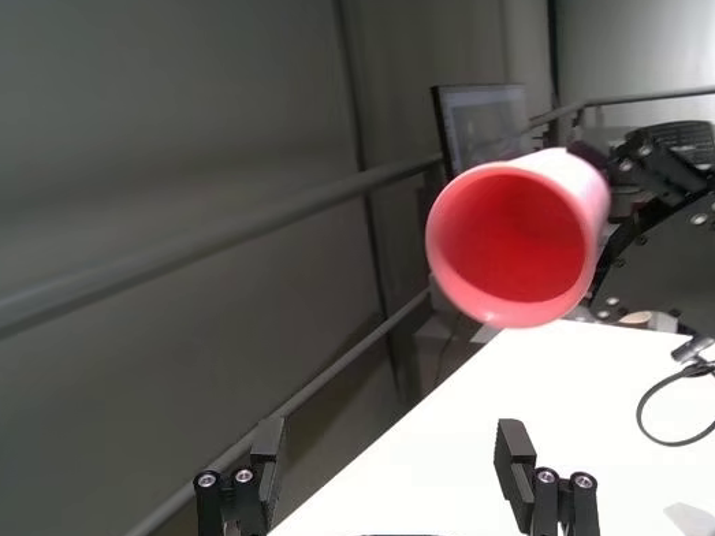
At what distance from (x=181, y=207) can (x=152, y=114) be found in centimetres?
16.8

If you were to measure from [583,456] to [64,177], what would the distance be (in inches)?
31.37

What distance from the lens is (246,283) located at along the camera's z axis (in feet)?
3.710

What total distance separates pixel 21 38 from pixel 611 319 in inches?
32.70

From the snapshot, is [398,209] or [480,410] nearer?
[480,410]

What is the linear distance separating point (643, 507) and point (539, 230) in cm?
34.9

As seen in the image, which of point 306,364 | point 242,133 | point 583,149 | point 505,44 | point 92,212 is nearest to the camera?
point 583,149

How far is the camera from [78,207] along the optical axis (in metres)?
0.831

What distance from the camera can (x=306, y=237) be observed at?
1.304 metres

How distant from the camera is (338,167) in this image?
4.623 ft

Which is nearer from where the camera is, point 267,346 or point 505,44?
point 267,346

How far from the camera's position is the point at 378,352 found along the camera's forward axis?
1.611 metres

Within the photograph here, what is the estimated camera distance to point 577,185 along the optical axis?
0.207 meters

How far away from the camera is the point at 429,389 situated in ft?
4.414

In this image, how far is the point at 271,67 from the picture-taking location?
1184 mm

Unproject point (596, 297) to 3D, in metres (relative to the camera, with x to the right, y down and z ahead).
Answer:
(0.131, 0.016, 0.291)

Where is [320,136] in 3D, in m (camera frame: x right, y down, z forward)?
(-0.091, -0.326, 1.341)

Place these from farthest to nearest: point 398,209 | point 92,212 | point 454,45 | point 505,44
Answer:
1. point 505,44
2. point 454,45
3. point 398,209
4. point 92,212

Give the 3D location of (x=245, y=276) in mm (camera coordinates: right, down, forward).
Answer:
(-235, 19, 1130)

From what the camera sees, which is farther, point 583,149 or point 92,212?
point 92,212

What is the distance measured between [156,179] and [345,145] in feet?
1.973

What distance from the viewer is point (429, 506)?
50.6 cm

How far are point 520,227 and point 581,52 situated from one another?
3305 millimetres
